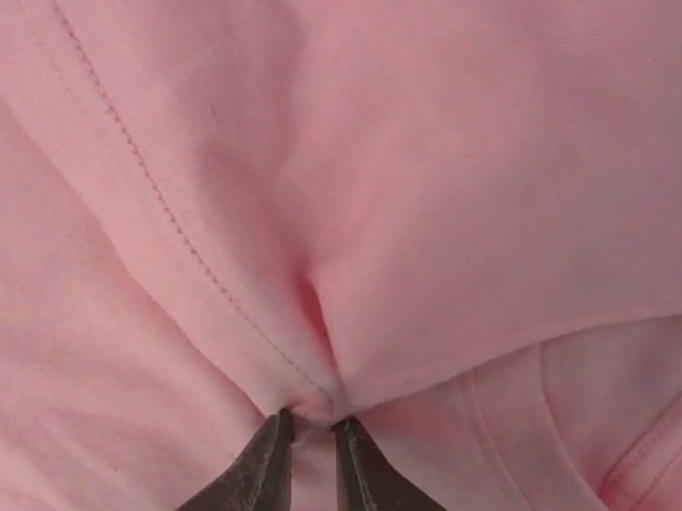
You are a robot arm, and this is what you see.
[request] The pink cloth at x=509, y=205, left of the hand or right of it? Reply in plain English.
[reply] Relative to my fingers, the pink cloth at x=509, y=205 is on my right.
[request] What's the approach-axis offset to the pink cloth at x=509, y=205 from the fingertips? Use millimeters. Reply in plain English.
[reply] Counting only the direction the gripper points, the pink cloth at x=509, y=205 is ahead of the jaw tips by 19 millimeters.
